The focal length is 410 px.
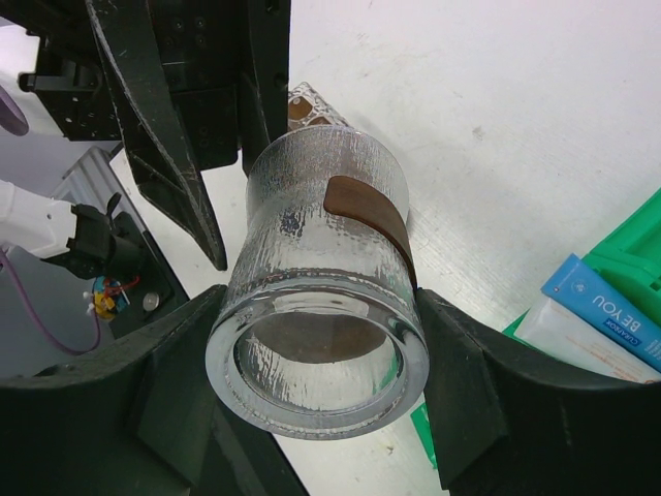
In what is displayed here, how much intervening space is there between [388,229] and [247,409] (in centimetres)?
7.1

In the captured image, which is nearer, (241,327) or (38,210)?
(241,327)

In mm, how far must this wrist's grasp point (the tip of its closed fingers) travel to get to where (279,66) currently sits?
117

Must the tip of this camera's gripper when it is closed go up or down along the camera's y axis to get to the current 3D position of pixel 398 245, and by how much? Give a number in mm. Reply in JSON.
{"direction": "up", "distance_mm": 19}

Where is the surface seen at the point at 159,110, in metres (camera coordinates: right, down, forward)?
(-0.072, -0.058, 0.172)

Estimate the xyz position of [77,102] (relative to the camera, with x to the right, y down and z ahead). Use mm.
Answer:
(-165, -95, 265)

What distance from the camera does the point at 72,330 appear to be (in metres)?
0.669

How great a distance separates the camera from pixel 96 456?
0.065m

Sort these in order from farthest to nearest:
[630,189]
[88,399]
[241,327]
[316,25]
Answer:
[316,25], [630,189], [241,327], [88,399]

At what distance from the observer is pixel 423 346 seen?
0.111 metres

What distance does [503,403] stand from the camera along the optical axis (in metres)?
0.076

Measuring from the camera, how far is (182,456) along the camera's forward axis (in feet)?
0.338

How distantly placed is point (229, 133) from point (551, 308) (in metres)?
0.323

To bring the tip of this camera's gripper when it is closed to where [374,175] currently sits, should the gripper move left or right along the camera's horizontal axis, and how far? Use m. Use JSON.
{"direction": "right", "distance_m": 0.022}

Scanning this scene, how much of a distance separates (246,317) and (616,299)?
0.380 meters

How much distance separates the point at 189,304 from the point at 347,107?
523 millimetres

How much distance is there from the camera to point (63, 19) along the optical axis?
215mm

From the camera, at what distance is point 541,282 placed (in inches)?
17.04

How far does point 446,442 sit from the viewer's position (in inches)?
4.38

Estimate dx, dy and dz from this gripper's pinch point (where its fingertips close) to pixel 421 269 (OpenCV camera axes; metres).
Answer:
(0.114, 0.008, 0.336)

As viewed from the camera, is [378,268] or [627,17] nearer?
[378,268]

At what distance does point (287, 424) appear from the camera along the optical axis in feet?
0.404

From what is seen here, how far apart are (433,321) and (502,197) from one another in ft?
1.306

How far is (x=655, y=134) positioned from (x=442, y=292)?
283 millimetres

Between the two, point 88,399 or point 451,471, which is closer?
point 88,399

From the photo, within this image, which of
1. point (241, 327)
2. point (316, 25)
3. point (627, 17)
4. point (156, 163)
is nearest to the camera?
point (241, 327)

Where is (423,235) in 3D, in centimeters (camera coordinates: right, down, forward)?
(11.7, -1.4, 49.6)
